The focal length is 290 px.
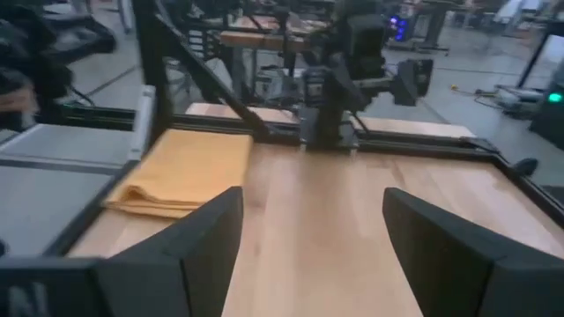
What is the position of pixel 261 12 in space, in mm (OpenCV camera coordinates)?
(-132, -945, 1867)

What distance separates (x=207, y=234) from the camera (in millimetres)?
75

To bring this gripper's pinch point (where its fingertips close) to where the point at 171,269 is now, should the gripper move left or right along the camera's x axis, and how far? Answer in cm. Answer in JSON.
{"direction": "left", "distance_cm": 3.3}

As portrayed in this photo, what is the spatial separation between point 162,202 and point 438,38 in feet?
19.245

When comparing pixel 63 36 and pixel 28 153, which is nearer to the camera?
pixel 63 36

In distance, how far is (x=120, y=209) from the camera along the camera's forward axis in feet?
1.350

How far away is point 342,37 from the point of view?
418 millimetres

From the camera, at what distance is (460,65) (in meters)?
4.561

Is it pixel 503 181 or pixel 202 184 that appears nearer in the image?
pixel 202 184

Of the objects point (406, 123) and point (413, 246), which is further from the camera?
point (406, 123)

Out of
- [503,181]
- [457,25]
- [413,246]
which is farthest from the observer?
[457,25]

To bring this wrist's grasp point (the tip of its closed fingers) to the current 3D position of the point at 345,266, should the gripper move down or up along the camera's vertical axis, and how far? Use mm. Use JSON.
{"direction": "down", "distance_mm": 124}

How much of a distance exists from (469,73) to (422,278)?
5.369 meters

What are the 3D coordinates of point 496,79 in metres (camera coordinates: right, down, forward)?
(3.145, -1.113, 4.099)

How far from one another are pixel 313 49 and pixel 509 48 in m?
5.705

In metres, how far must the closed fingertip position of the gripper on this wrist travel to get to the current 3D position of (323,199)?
0.373

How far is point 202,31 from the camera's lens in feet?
5.777

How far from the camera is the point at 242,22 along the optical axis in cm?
178.2

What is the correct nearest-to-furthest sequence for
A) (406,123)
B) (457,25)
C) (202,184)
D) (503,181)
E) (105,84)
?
(202,184), (503,181), (406,123), (105,84), (457,25)

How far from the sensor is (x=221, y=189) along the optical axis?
43.5cm

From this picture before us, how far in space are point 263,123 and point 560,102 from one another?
354.1cm

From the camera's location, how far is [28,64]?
0.538m

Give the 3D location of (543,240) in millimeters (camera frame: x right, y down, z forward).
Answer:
(400, 130, 429)

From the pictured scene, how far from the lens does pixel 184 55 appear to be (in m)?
0.528

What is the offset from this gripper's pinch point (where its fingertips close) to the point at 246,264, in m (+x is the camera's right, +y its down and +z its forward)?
(-0.054, 0.118, 0.246)

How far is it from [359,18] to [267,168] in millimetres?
290

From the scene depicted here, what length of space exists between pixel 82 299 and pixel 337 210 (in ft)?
1.430
